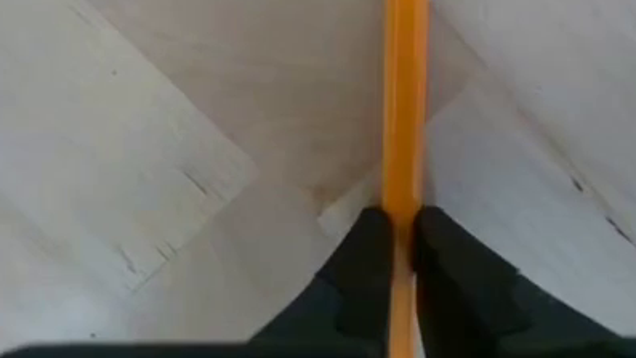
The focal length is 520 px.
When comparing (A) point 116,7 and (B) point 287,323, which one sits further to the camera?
(A) point 116,7

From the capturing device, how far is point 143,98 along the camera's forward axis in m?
0.100

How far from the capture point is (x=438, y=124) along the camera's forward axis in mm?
96

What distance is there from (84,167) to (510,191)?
0.276 ft

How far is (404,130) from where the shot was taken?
0.095 m

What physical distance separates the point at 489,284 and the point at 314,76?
0.156 feet

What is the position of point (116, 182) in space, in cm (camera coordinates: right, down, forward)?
(-4.0, 0.0, 10.7)

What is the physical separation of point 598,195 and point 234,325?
8.0 centimetres

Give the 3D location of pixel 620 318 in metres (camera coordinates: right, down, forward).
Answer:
(0.064, 0.030, 0.108)

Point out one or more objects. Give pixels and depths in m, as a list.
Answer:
- orange pencil [407,28]: 0.089 m

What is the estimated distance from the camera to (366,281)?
7.1cm

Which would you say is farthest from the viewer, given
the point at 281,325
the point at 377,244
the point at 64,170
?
the point at 64,170

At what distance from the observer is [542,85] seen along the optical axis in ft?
0.298

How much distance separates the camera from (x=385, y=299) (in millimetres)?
68

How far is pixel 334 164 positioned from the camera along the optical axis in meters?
0.101

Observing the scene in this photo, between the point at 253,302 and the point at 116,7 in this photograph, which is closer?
the point at 116,7

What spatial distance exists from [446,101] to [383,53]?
0.015 metres

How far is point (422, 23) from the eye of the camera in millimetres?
89
